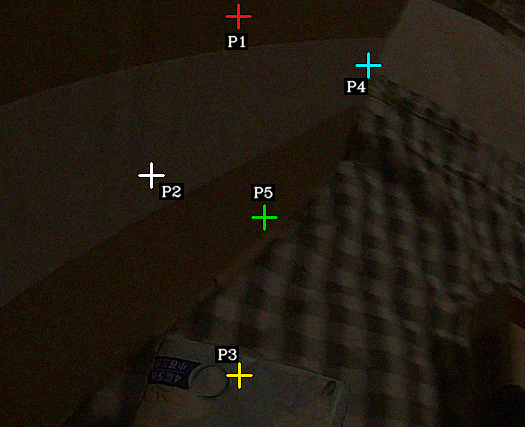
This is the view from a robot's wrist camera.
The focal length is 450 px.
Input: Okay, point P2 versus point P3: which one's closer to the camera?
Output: point P2
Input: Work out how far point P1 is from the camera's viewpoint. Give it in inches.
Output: 2.7 inches
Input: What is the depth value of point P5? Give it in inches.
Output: 5.6 inches
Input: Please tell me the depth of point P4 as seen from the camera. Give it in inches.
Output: 5.9 inches
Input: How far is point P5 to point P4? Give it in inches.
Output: 2.6 inches
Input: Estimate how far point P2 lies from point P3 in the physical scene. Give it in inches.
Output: 2.1 inches
